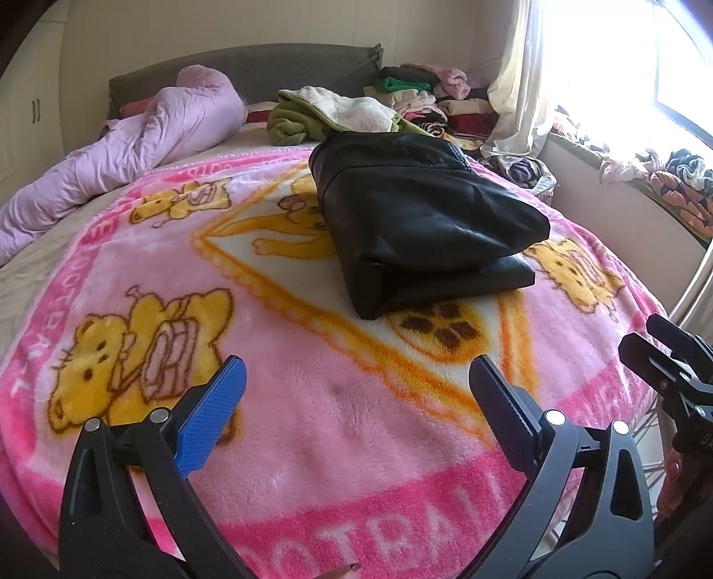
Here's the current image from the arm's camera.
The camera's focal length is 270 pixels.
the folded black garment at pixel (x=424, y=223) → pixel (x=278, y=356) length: 15.5 centimetres
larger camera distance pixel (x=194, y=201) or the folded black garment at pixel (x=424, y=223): pixel (x=194, y=201)
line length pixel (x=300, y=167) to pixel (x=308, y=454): 55.9 centimetres
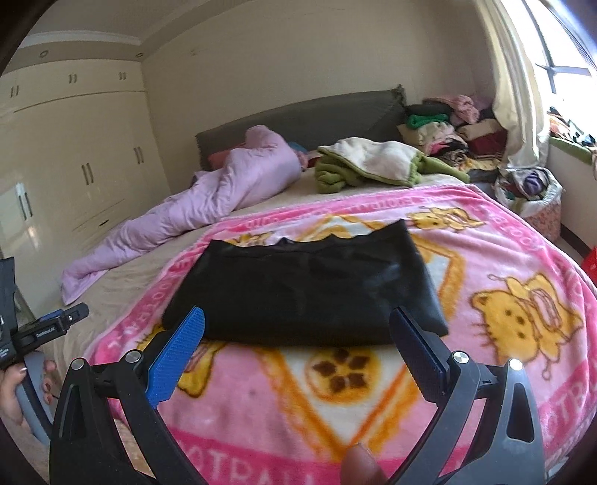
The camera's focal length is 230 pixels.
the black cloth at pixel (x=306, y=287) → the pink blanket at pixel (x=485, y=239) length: 41.7 centimetres
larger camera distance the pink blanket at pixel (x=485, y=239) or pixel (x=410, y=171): pixel (x=410, y=171)
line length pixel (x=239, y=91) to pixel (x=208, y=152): 76.4 centimetres
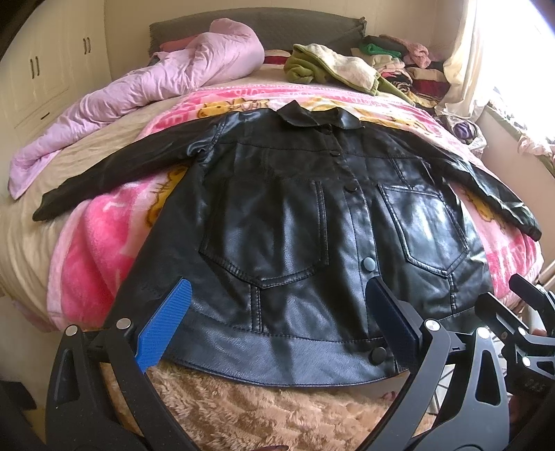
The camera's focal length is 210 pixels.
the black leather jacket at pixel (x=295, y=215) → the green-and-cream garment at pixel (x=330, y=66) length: 98.8 centimetres
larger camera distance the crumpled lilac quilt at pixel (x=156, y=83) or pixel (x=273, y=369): the crumpled lilac quilt at pixel (x=156, y=83)
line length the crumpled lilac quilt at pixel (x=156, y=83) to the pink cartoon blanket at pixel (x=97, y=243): 77.0 centimetres
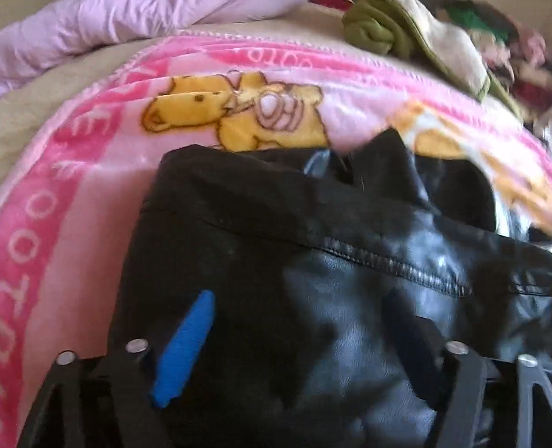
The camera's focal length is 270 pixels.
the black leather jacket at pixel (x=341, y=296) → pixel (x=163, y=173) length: 13.0 centimetres
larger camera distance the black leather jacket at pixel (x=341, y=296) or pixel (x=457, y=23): pixel (x=457, y=23)
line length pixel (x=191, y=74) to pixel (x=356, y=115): 22.2 centimetres
